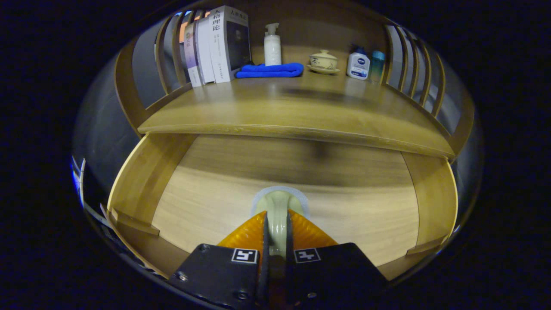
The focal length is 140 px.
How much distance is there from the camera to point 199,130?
113 mm

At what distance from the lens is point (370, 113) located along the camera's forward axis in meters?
0.12

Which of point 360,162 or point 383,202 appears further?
point 360,162

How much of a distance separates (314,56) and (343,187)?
0.34m

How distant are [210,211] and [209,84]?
0.29 m

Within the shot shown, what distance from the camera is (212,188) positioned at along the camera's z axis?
202mm

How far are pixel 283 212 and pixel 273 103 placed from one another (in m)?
0.13

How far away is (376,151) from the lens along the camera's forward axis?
242 millimetres

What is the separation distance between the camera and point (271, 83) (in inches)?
7.58

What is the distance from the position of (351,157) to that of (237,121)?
0.21 meters

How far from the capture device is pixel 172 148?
213mm

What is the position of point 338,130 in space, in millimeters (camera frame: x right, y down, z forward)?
(45, -24, 98)

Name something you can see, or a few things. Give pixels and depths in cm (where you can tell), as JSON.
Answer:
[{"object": "pale cup", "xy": [279, 206], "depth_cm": 13.7}, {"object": "open drawer", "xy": [133, 181]}, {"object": "countertop", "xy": [292, 112], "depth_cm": 11.6}]

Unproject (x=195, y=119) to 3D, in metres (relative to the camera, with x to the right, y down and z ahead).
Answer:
(-0.087, -0.045, 0.119)

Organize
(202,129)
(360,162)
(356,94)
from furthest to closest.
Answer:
(360,162), (356,94), (202,129)

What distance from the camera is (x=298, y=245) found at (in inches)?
3.05

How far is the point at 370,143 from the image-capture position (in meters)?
0.10

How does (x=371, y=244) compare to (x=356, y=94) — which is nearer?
(x=371, y=244)
